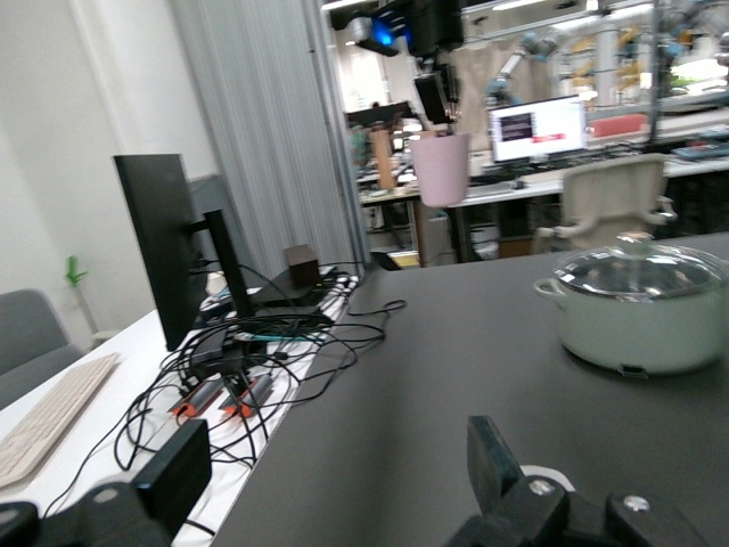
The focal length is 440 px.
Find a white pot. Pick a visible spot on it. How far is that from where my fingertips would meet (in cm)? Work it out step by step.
Where the fingertips would meet: pixel (340, 445), depth: about 16.4 cm
White pot: pixel (641, 304), depth: about 61.2 cm
Forward = object depth - fingertip depth = 61.2 - 16.4 = 44.8 cm
Right of the fingertips: about 39.3 cm
Down from the fingertips: about -2.5 cm
Distance = sqrt(forward^2 + right^2 + down^2) = sqrt(44.8^2 + 39.3^2 + (-2.5)^2) = 59.6 cm
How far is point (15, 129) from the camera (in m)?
2.126
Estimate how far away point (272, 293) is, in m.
1.219
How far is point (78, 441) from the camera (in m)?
0.795
